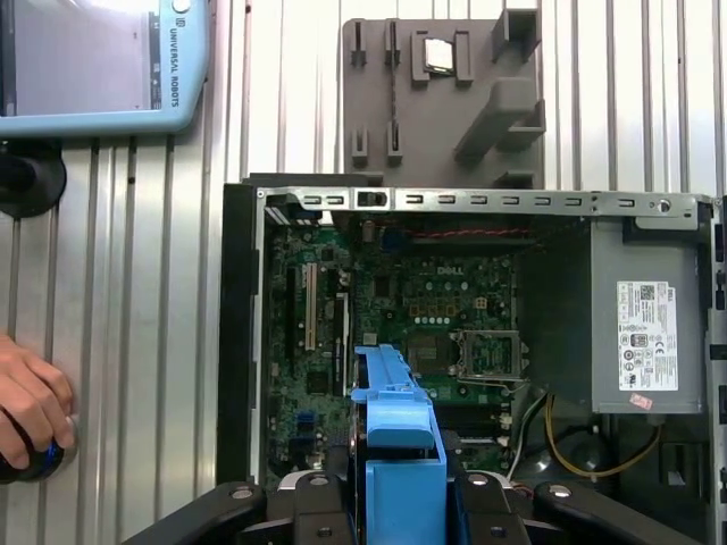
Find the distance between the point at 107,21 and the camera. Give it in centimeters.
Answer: The camera is separated from the point at 107,21 by 45.4 cm.
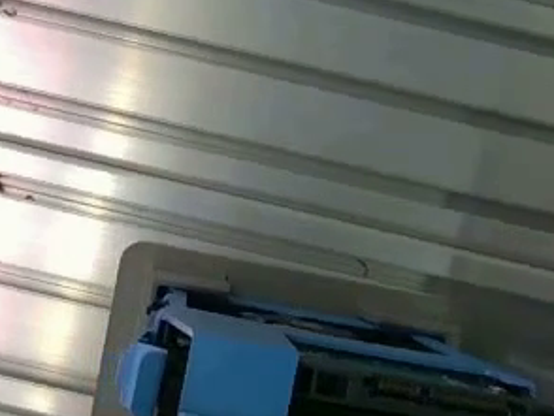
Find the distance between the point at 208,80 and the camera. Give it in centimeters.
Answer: The camera is separated from the point at 208,80 by 34.2 cm.
